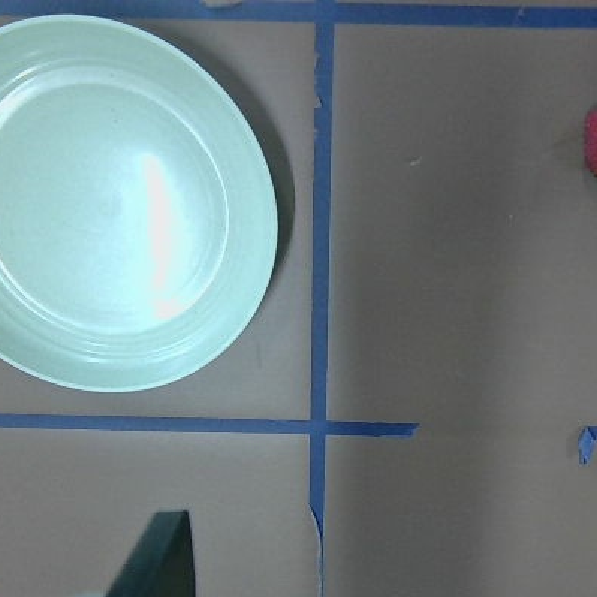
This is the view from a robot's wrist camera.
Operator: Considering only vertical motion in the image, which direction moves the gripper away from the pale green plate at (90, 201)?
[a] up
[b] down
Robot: b
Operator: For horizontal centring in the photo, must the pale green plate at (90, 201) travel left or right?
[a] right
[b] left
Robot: a
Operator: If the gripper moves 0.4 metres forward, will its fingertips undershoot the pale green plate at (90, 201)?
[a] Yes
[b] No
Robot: b
